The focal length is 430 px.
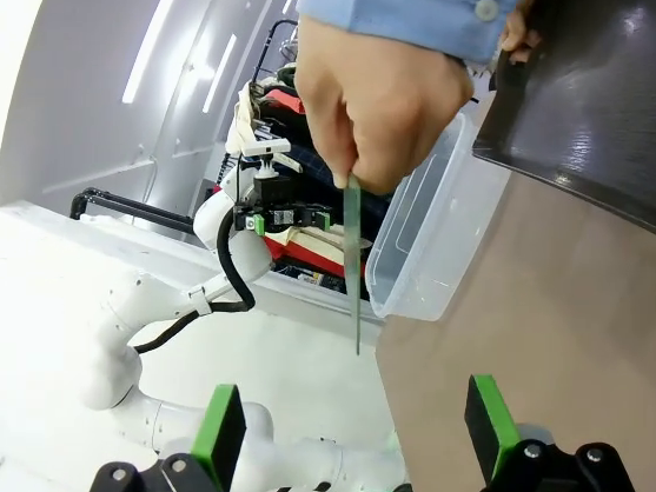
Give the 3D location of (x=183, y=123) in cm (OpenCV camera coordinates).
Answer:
(-164.2, -140.0, 448.8)

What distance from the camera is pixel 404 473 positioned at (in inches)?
31.91

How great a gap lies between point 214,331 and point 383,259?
4.418 feet

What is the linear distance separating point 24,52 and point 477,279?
6.918ft

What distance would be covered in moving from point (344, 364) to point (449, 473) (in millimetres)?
1536

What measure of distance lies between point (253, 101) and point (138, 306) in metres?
1.34

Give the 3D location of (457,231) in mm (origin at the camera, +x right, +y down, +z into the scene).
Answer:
(182, -22, 578)

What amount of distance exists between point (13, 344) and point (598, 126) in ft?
8.55

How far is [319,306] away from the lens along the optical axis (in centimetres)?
212.3

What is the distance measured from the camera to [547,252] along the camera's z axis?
43.7 centimetres

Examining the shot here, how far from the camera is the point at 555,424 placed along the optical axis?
32.5cm

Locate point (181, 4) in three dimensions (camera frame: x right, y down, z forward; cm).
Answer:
(-124.1, -204.3, 302.7)

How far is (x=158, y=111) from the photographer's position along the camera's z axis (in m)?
3.66

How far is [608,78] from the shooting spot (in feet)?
0.95

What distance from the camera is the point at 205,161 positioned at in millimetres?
6081

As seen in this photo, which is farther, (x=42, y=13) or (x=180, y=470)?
(x=42, y=13)

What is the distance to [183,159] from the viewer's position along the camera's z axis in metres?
4.99

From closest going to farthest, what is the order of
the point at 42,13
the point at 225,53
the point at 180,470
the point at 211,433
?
the point at 180,470
the point at 211,433
the point at 42,13
the point at 225,53

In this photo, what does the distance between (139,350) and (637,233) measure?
0.95 m

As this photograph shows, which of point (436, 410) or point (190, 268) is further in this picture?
point (190, 268)

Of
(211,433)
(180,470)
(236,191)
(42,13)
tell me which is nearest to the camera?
(180,470)

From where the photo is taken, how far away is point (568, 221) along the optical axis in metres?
0.41
